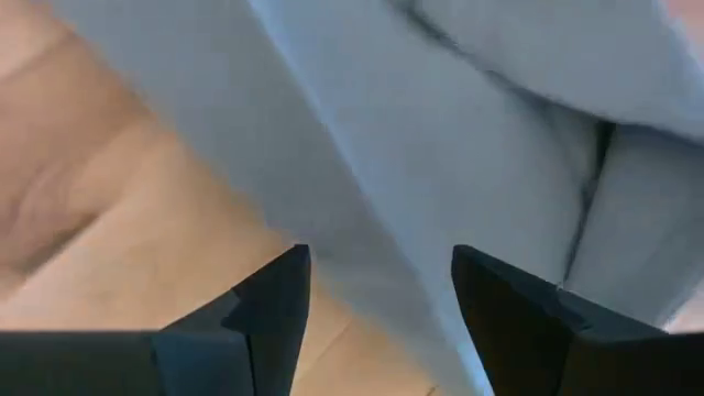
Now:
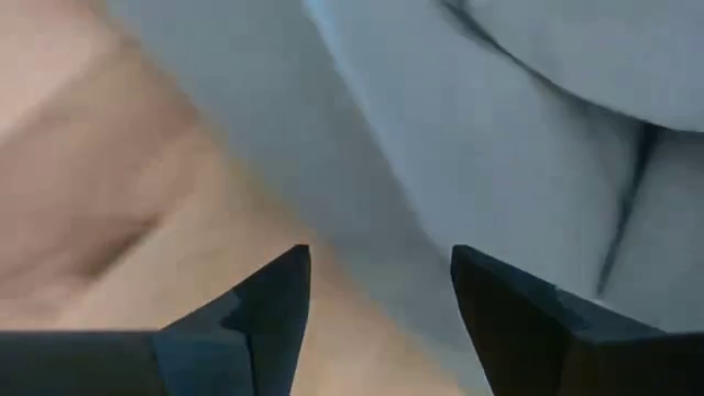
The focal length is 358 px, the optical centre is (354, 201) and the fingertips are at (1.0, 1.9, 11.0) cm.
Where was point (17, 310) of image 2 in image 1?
out of view
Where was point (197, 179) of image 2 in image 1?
[145, 171]
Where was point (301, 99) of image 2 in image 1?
[256, 97]
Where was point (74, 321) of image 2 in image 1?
[7, 314]
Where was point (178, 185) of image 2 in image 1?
[125, 176]
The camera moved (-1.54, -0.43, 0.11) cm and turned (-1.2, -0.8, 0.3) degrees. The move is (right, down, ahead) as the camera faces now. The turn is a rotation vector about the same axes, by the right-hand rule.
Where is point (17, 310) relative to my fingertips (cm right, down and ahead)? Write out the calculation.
In image 1: out of view, so can't triangulate
Depth ≈ 9.5 cm
Right of the camera = (x - centre x) * depth / focal length = (17 - 354) * 9.5 / 358 = -8.9 cm
Down from the camera = (y - centre y) * depth / focal length = (310 - 201) * 9.5 / 358 = 2.9 cm
Offset = (right, down, depth) - fingertips = (-8.9, 2.9, 9.5) - (1.0, 1.9, 11.0) = (-9.9, 1.0, -1.5) cm
Between the fingers? no
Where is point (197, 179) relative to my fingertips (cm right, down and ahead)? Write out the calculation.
In image 1: (145, 171)
Lens distortion: small
Without the rotation = (145, 171) rotated by (1.2, 0.8, -0.3) degrees = (151, 165)
Shift in x = 151 - 197 = -46 px
Pixels from centre = 151 - 354 = -203 px
Depth = (focal length * move right - pixels from centre * move ahead) / shift = (358 * (-1.54) - (-203) * 0.11) / (-46) = (-551.32 - (-22.33)) / (-46) = -528.99 / (-46) = 11.5 cm
Right of the camera = (x - centre x) * depth / focal length = (197 - 354) * 11.5 / 358 = -5.0 cm
Down from the camera = (y - centre y) * depth / focal length = (179 - 201) * 11.5 / 358 = -0.7 cm
Offset = (right, down, depth) - fingertips = (-5.0, -0.7, 11.5) - (1.0, 1.9, 11.0) = (-6.0, -2.6, 0.5) cm
Between the fingers? no
